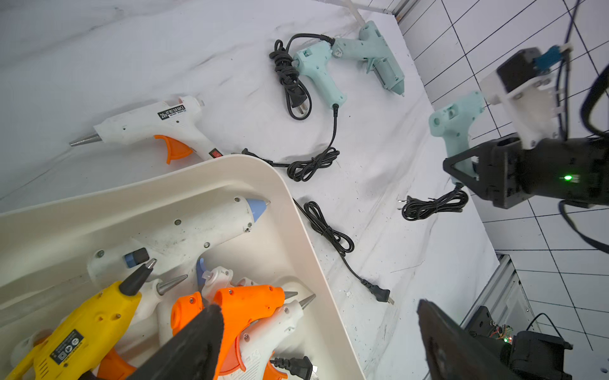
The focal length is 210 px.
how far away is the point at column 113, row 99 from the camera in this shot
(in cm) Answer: 23.9 cm.
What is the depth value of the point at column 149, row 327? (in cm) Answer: 20.1 cm.
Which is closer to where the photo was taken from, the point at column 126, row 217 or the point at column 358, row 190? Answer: The point at column 126, row 217.
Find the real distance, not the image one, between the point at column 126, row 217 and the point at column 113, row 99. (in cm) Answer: 12.9 cm.
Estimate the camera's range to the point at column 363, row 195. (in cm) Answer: 39.0 cm.
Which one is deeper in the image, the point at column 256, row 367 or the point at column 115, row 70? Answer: The point at column 115, row 70.
